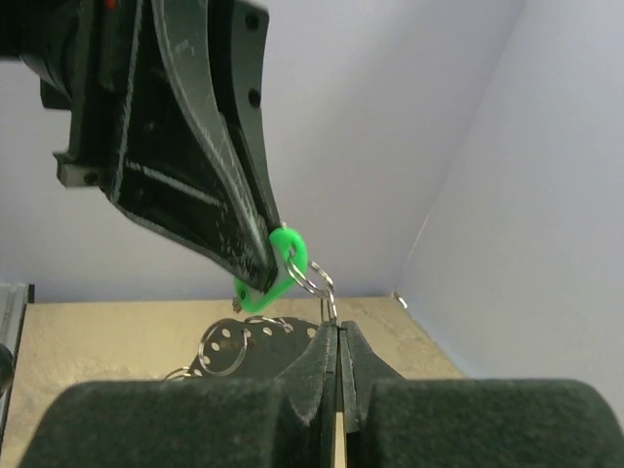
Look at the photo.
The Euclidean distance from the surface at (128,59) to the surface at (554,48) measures 0.787 meters.
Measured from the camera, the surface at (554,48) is 0.718 meters away.
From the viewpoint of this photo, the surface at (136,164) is 0.185 meters away.
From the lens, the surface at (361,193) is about 0.860 meters away.
